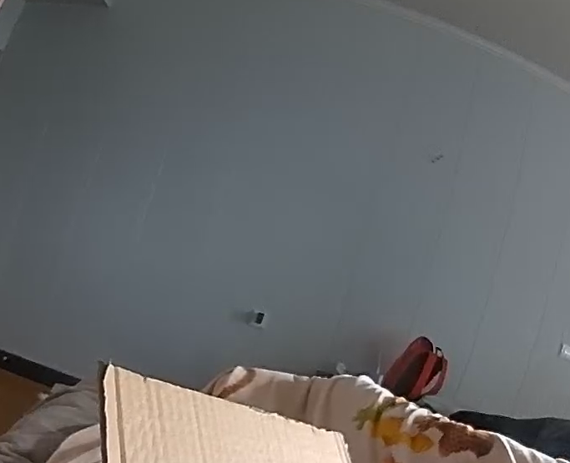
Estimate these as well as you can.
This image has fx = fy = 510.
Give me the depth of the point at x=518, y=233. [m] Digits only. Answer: 2.74
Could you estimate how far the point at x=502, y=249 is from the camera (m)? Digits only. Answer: 2.72
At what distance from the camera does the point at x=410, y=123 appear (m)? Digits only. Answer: 2.80
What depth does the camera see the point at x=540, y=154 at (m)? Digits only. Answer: 2.81
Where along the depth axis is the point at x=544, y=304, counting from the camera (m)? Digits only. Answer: 2.69
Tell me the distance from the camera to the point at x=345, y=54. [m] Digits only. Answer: 2.85
